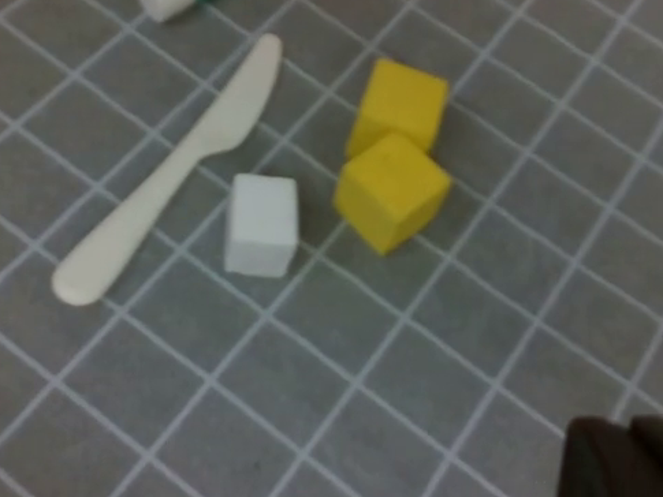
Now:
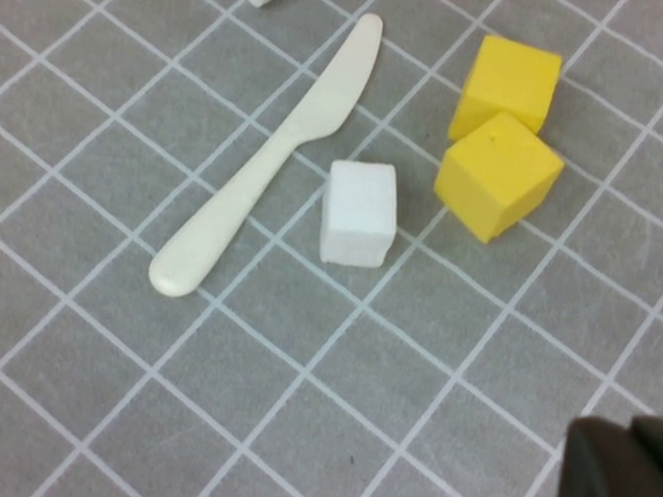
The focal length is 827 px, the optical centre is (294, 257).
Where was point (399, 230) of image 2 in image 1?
[301, 242]
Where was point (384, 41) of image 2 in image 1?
[284, 61]
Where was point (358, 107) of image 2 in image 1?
[260, 123]
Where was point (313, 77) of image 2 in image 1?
[215, 92]
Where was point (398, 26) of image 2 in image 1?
[296, 47]
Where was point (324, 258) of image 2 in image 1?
[228, 269]
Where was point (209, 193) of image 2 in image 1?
[114, 203]
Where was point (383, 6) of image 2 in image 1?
[282, 27]
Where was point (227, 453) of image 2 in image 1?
[132, 461]
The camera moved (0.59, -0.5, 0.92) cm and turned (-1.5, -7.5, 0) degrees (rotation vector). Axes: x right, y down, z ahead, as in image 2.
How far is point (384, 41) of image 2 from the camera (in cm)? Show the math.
In image 1: (284, 61)
Lens distortion: small
Corrected for the turn = (284, 61) rotated by (1.5, 7.5, 0) degrees = (393, 36)
Parallax in x = 393 - 384 = 9 px, too small to triangulate
Depth ≈ 41.4 cm
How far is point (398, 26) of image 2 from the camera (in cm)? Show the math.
In image 1: (296, 47)
Lens distortion: small
Corrected for the turn = (296, 47) rotated by (1.5, 7.5, 0) degrees = (405, 22)
Parallax in x = 405 - 398 = 7 px, too small to triangulate
Depth ≈ 41.8 cm
